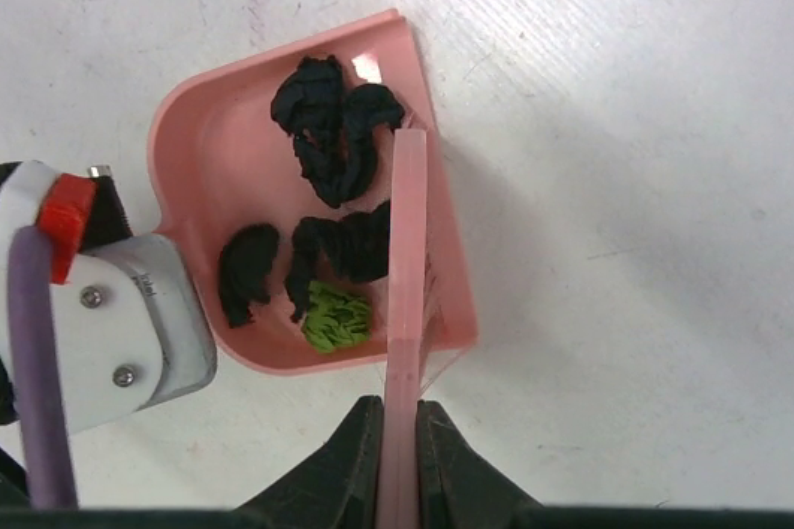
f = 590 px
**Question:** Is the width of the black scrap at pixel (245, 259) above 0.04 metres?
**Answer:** No

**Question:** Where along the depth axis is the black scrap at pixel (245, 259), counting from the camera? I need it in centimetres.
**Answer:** 28.4

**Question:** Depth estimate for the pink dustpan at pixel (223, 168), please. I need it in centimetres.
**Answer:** 28.3

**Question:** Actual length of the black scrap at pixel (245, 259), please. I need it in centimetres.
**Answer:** 5.1

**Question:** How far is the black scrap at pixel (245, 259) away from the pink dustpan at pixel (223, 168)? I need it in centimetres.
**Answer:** 4.5

